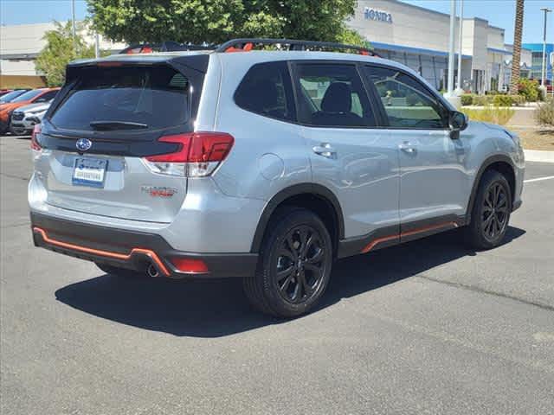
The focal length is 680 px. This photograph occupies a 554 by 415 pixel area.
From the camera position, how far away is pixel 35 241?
5070 mm

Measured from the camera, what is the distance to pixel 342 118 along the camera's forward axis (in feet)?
17.1

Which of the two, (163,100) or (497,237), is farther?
(497,237)

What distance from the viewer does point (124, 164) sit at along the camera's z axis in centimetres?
443

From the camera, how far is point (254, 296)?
4.72 meters

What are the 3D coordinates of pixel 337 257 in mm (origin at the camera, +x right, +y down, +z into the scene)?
(462, 383, 5219)

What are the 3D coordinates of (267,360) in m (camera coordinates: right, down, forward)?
(-0.06, 0.95, 4.20)

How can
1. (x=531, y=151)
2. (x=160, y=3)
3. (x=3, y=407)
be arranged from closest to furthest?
(x=3, y=407) → (x=531, y=151) → (x=160, y=3)

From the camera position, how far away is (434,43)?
66.8 metres

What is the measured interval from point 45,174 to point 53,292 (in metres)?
1.23

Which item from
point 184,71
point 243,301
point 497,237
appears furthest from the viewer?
point 497,237

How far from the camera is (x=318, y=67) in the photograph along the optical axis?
5.24 metres

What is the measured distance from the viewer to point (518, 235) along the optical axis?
301 inches

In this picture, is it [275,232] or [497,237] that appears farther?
[497,237]

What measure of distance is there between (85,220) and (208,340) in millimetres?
1169

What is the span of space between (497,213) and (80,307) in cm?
420

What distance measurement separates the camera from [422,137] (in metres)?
5.82

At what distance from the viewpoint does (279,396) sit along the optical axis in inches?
146

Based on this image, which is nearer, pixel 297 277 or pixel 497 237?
pixel 297 277

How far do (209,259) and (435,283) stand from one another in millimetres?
2351

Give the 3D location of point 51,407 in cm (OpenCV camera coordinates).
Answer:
(-122, 108, 367)

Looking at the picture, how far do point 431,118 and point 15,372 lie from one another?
3.99 metres

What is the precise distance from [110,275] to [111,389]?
8.06 feet
